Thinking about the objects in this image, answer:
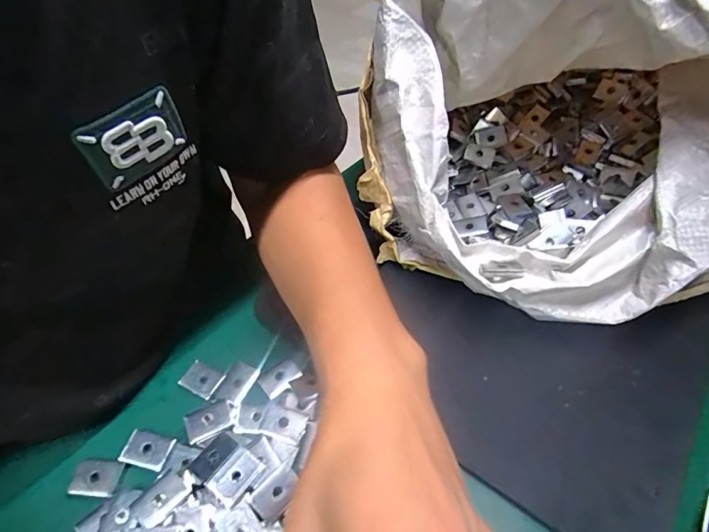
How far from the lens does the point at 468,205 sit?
38.5 cm

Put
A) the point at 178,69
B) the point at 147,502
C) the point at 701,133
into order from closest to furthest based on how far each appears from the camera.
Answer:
the point at 178,69
the point at 147,502
the point at 701,133

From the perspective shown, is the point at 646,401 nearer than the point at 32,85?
No

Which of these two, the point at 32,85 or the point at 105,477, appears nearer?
the point at 32,85

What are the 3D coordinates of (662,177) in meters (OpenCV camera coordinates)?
(0.208, -0.060, 0.285)

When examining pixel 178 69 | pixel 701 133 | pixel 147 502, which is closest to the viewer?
pixel 178 69

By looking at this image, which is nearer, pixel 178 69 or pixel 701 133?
pixel 178 69

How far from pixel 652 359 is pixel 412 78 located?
26.4 cm

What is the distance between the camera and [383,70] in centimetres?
31.8

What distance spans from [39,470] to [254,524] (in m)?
0.138

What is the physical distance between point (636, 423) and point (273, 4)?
320mm

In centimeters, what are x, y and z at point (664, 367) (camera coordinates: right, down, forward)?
(21.7, 7.1, 29.2)

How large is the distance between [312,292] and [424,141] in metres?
0.143

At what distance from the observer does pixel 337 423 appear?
19.0 cm

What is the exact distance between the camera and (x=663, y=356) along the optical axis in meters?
0.298

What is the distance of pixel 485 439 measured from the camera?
0.268m

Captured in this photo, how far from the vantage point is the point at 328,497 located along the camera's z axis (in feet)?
0.554

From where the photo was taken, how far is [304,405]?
0.916 ft

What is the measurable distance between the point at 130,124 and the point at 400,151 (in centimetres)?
18.7

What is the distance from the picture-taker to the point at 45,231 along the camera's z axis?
19.4 centimetres

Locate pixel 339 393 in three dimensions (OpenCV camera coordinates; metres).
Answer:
(-0.007, 0.060, 0.199)

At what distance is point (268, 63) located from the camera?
23.1cm

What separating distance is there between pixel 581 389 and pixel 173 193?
10.98 inches
